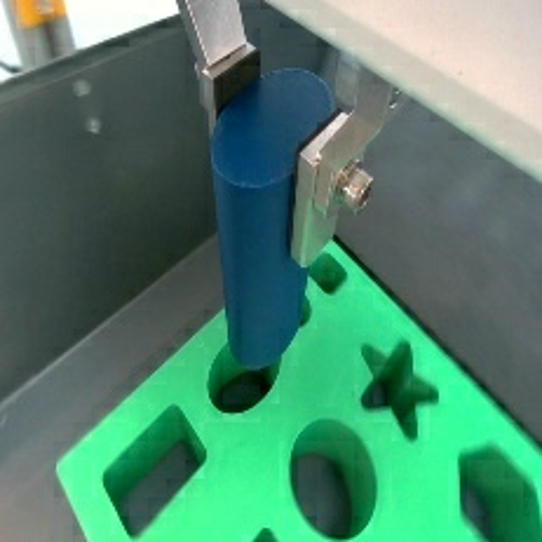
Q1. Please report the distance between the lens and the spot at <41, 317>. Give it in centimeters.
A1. 25.9 centimeters

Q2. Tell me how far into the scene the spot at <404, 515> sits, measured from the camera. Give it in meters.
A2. 0.214 meters

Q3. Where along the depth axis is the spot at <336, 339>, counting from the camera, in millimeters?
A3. 264 millimeters

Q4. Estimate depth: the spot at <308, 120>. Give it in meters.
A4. 0.124 meters

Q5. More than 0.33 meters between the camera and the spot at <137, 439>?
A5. no

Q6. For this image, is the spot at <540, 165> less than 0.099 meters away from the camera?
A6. yes

